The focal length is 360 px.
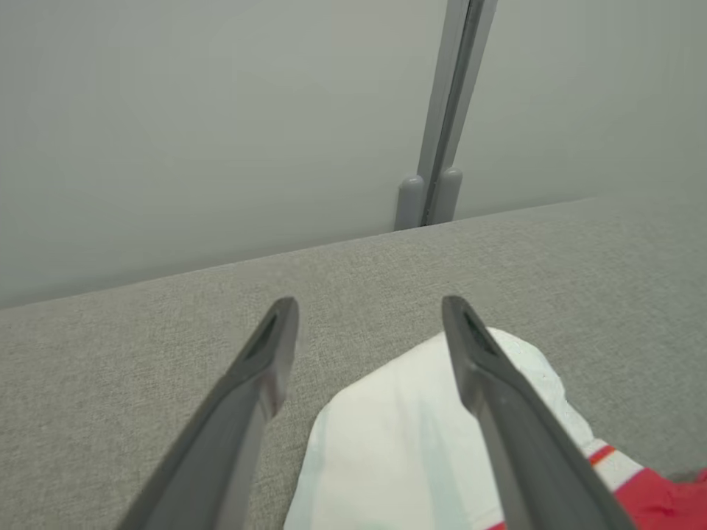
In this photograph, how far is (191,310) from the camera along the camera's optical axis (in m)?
0.23

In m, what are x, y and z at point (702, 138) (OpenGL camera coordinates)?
(0.773, 0.283, -0.723)

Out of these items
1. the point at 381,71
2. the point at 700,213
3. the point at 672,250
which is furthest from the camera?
the point at 381,71

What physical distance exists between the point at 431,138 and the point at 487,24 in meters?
0.16

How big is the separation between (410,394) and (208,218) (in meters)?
0.43

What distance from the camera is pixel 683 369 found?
0.638ft

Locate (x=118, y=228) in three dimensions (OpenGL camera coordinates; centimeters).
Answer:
(-30.5, 4.7, -48.4)

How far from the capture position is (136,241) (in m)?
0.50

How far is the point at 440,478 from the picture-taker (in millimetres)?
149

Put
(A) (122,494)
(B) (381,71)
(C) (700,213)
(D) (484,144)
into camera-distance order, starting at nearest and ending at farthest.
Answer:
(A) (122,494) → (C) (700,213) → (B) (381,71) → (D) (484,144)

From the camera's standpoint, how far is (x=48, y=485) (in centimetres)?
15.0

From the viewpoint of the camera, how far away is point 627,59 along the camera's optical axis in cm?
54.5

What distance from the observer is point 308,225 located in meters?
0.58

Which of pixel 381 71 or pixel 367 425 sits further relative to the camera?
pixel 381 71

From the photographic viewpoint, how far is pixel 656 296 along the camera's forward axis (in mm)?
241

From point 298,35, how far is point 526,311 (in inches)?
14.64

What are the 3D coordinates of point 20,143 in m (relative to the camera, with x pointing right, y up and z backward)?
(-0.349, 0.127, -0.388)

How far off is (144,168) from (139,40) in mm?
140

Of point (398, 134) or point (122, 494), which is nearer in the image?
point (122, 494)

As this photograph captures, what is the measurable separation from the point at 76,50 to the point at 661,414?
1.789ft

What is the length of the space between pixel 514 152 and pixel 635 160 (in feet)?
1.09

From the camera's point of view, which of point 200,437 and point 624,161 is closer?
point 200,437

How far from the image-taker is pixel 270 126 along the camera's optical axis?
0.46 meters
